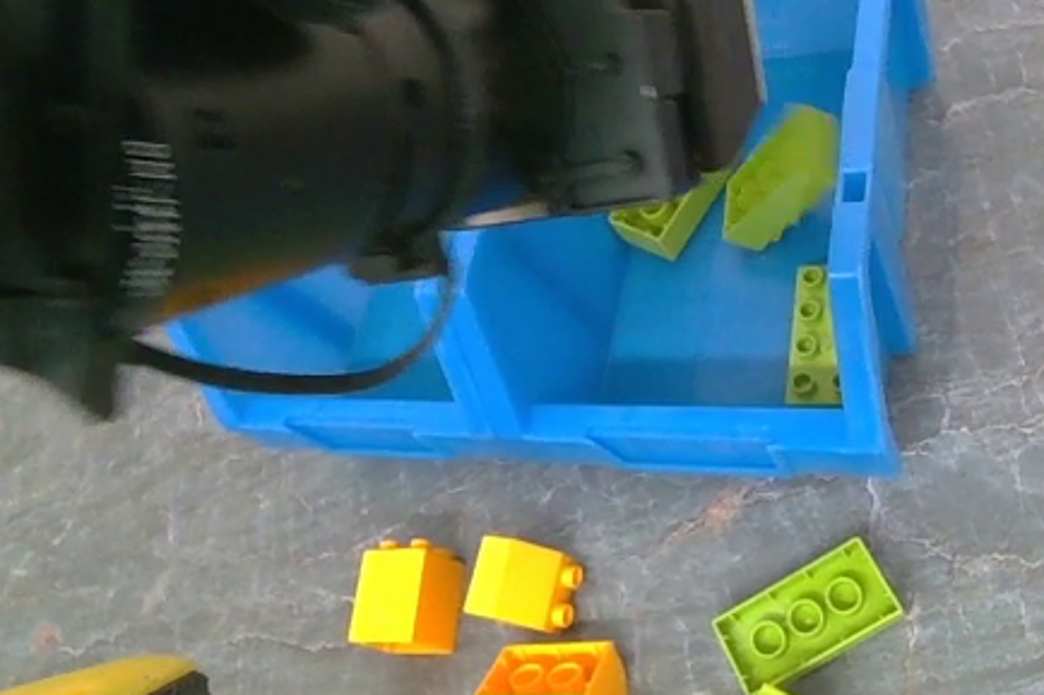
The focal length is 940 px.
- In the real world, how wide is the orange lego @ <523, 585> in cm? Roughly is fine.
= 4
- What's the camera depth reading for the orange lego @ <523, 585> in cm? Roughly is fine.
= 38
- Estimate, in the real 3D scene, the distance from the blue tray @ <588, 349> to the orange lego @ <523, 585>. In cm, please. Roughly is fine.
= 10
